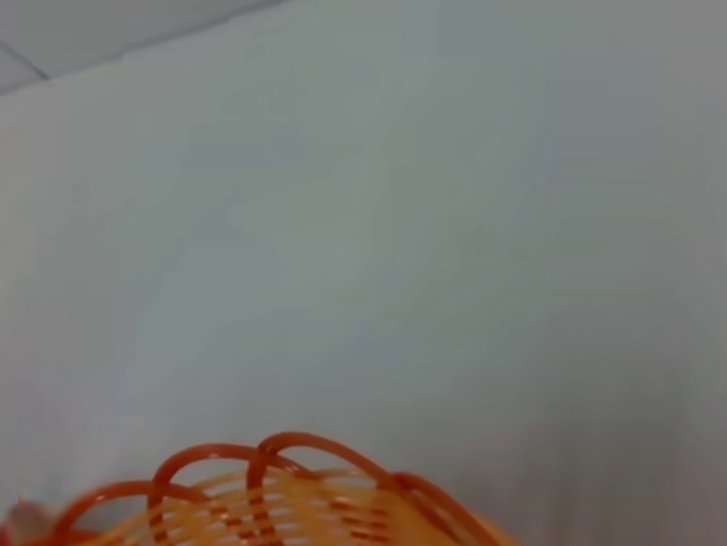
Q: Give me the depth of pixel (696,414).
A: Approximately 25.2 cm
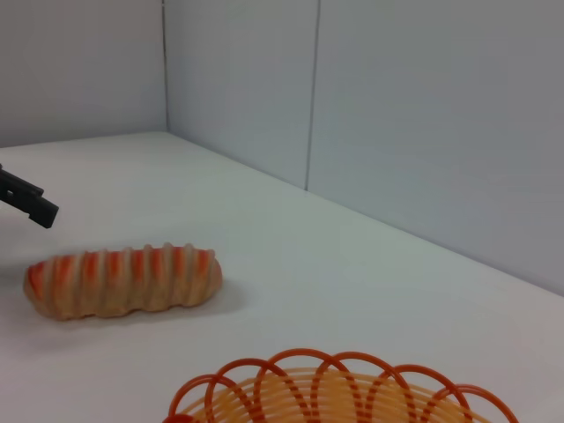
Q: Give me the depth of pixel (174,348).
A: Approximately 36.7 cm
